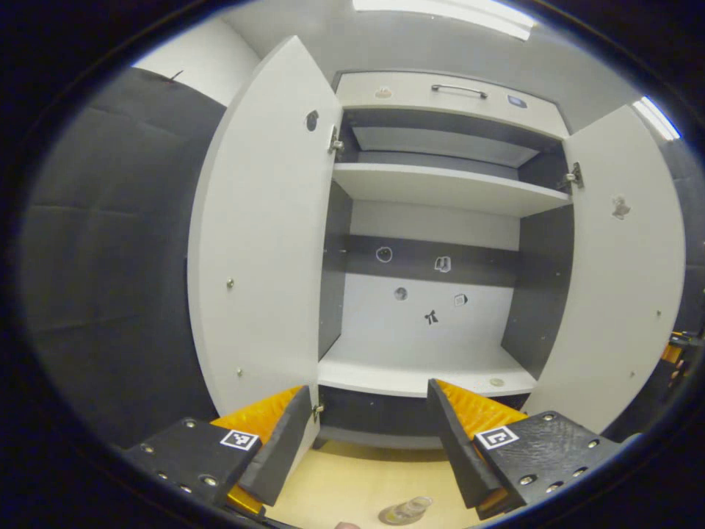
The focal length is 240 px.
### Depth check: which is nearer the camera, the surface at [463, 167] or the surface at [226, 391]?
the surface at [226, 391]

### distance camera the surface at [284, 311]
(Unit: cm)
~29.4 cm

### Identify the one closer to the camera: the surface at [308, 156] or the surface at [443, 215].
the surface at [308, 156]

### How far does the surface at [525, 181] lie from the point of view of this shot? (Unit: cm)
~48.4 cm

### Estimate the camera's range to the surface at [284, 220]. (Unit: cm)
~27.3 cm

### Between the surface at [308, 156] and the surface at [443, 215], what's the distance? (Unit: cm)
~41.9 cm

